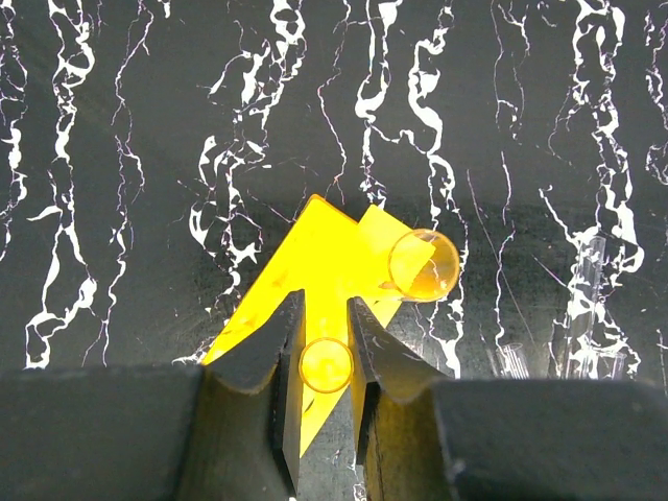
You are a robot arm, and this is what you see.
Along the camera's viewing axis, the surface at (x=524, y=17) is 31 cm out.
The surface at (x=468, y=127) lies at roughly 30 cm from the camera.
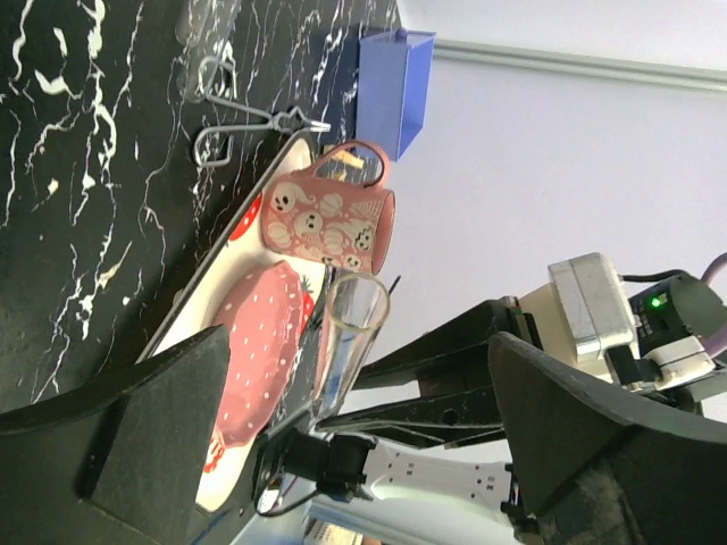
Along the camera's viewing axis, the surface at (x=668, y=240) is 84 cm out.
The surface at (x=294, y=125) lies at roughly 48 cm from the camera.
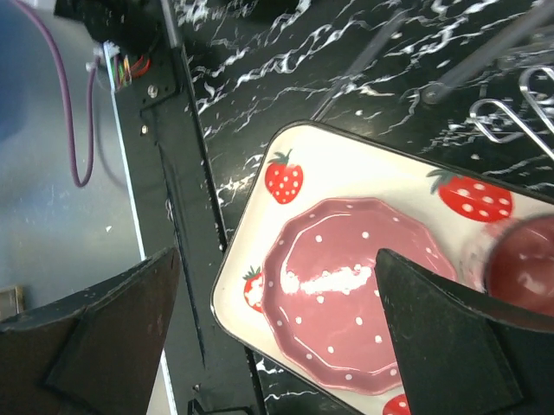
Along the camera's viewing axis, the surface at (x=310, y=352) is 36 cm out.
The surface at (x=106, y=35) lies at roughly 41 cm from the camera.
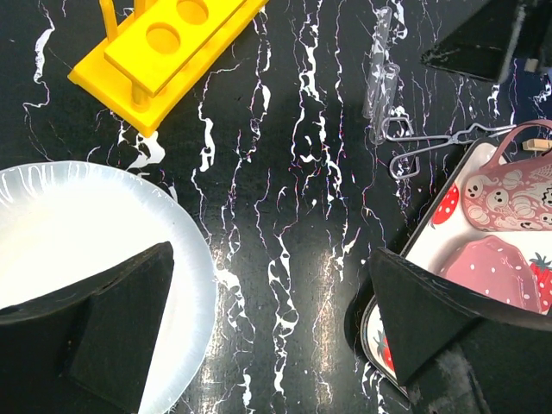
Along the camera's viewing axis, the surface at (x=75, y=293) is 9 cm out.
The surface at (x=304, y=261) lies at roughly 35 cm from the camera.
